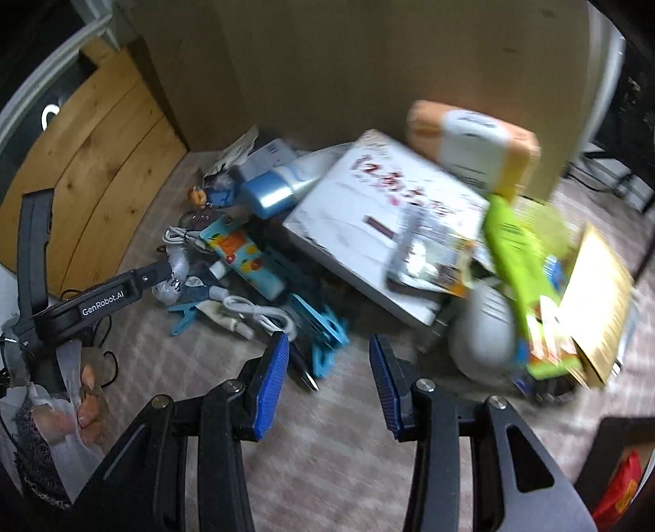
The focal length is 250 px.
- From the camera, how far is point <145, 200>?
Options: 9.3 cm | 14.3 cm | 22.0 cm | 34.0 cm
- 34.0 cm
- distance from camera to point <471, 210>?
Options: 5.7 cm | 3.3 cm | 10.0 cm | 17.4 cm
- 17.4 cm
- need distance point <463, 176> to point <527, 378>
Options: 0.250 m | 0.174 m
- 0.174 m
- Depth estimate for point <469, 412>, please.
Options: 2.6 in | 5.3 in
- 2.6 in
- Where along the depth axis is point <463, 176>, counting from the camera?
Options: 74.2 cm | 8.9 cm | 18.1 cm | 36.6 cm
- 18.1 cm
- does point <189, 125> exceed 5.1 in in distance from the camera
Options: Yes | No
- Yes
